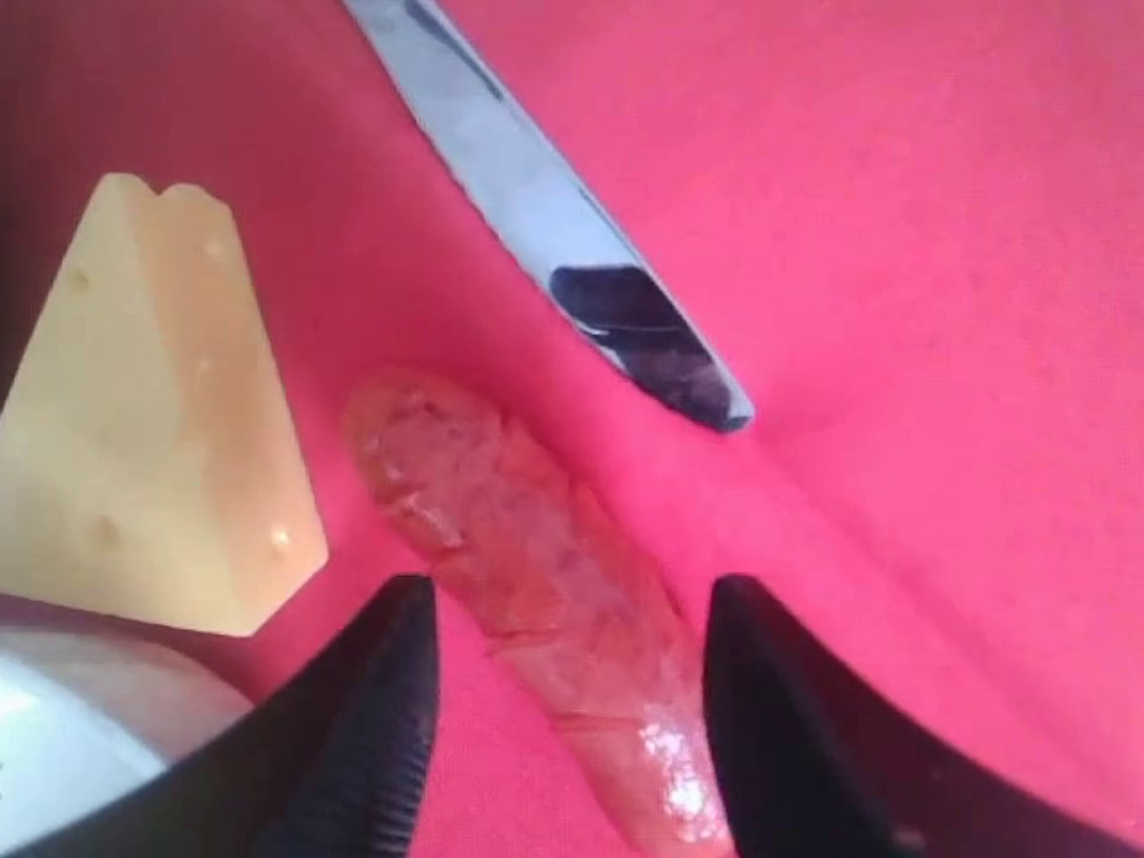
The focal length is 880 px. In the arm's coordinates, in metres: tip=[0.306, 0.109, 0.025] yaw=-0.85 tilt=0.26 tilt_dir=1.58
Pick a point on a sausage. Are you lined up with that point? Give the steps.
Sausage: at (519, 537)
Where the gripper would land: (580, 589)
Offset right in the image ~ -0.010 m
Offset up in the image ~ 0.006 m
Image right, in the arm's axes = (cos(yaw), sin(yaw)) = (cos(-0.85), sin(-0.85)) = (0.660, -0.751)
Image up, in the arm's axes = (-sin(yaw), cos(yaw)) = (0.751, 0.660)
Move = offset right * image right + offset up * image up = -0.010 * (0.660, -0.751) + 0.006 * (0.751, 0.660) = (-0.002, 0.011) m
Goal = tip + move = (0.306, 0.109) + (-0.002, 0.011) = (0.304, 0.120) m
Length of the move = sqrt((-0.002)**2 + 0.011**2) = 0.011 m
Lined up (within 0.02 m)? 0.011 < 0.02, so yes
